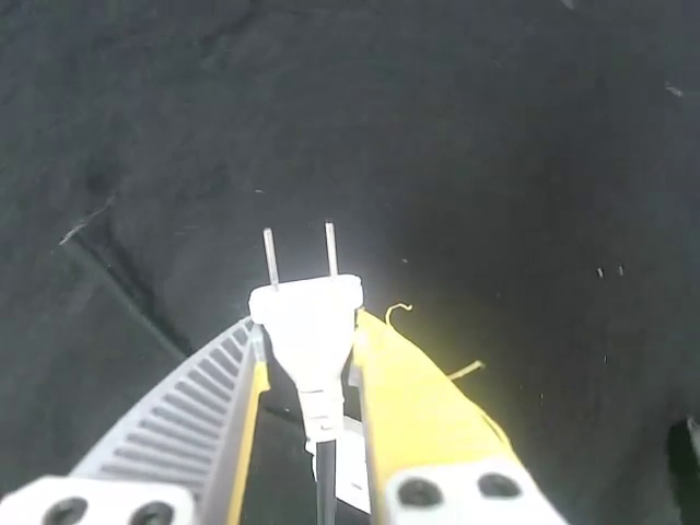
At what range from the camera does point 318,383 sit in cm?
12.4

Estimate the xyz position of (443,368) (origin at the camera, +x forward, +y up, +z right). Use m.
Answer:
(0.226, -0.051, 0.048)

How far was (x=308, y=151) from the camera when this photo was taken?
0.200 meters

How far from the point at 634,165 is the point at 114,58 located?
22.1 cm

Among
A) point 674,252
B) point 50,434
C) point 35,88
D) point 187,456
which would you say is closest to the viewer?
point 187,456

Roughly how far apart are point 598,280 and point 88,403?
9.01 inches

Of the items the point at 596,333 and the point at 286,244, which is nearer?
the point at 286,244

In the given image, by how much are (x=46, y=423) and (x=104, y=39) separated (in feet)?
0.499

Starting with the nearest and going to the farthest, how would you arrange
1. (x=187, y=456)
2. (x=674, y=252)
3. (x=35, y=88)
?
1. (x=187, y=456)
2. (x=35, y=88)
3. (x=674, y=252)

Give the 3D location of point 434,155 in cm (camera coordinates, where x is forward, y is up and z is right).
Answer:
(20.8, 4.1, 4.1)

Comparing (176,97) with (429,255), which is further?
(429,255)

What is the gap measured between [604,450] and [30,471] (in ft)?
0.858

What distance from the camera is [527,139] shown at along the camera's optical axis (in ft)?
0.699

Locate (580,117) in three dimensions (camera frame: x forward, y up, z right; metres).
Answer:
(0.215, 0.059, 0.105)

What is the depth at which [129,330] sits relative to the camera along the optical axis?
0.202 metres

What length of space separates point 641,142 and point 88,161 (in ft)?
0.760

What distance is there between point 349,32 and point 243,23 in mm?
40

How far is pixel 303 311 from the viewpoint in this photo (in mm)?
122

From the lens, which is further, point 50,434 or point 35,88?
point 50,434

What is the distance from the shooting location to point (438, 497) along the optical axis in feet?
0.241

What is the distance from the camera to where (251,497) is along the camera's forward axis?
22.2cm

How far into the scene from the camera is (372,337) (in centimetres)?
12.4

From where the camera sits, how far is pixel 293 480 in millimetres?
224
